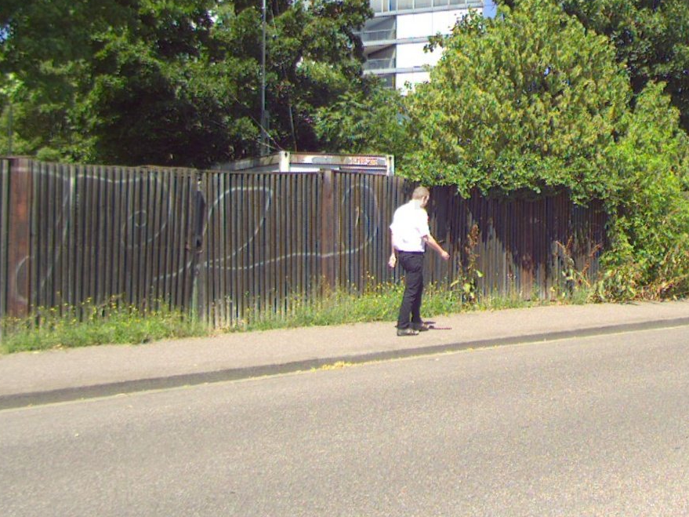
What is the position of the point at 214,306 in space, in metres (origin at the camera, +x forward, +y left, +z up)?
(10.33, 1.66, -0.59)

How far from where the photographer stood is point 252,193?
1048 centimetres

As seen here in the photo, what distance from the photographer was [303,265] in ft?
36.1

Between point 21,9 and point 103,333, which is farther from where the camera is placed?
point 21,9

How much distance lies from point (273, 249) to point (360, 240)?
1.40 m

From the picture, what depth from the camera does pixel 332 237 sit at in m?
11.3

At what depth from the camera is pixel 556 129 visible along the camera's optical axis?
1561 centimetres

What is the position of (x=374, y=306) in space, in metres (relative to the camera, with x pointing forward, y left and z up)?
(11.00, -0.44, -0.64)

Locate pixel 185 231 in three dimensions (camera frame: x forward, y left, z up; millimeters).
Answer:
(9993, 1978, 337)

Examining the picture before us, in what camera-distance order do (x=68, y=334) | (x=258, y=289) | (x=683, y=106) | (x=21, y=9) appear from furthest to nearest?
(x=683, y=106) → (x=21, y=9) → (x=258, y=289) → (x=68, y=334)

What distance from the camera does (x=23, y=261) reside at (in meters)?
9.17

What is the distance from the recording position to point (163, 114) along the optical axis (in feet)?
96.8

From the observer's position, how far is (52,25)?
1501cm

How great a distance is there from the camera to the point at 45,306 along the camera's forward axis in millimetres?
9299

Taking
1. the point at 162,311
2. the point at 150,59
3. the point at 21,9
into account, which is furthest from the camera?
the point at 150,59

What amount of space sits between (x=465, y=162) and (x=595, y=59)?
21.9 ft

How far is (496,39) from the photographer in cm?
1575

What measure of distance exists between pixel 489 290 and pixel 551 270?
5.70 feet

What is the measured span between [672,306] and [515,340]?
12.9ft

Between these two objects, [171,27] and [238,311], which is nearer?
[238,311]

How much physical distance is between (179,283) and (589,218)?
25.9ft

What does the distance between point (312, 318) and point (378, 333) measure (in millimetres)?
1327

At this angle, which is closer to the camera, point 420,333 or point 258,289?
point 420,333
